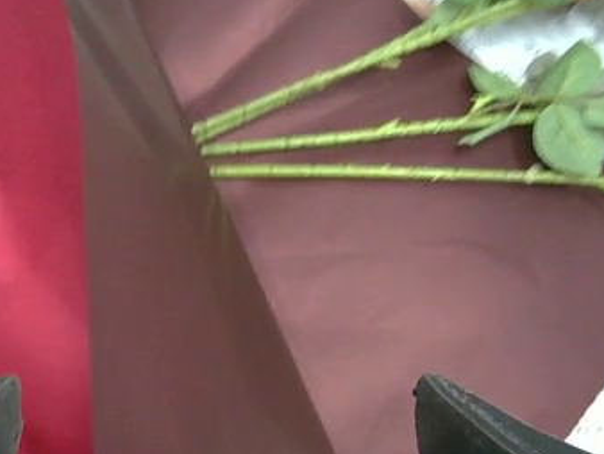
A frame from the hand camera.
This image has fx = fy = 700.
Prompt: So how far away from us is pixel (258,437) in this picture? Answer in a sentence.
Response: Along the camera's viewing axis, pixel (258,437) is 22.9cm out.

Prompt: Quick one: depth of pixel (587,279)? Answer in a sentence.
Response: Pixel (587,279) sits 38.8cm from the camera.

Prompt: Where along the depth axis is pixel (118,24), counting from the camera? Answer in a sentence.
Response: The distance from the camera to pixel (118,24) comes out to 26.8cm.

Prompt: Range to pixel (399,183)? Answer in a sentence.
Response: The depth at pixel (399,183) is 39.5cm.

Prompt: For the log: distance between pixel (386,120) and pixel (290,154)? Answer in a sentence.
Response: From pixel (386,120) to pixel (290,154) it is 5.9cm.

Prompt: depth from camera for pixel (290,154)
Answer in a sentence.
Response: Seen from the camera, pixel (290,154) lies at a depth of 39.4cm.

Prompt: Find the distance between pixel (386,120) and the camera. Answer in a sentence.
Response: The image puts pixel (386,120) at a depth of 40.9cm.

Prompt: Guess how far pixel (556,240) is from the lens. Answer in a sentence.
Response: From the viewpoint of this photo, pixel (556,240) is 39.4cm away.

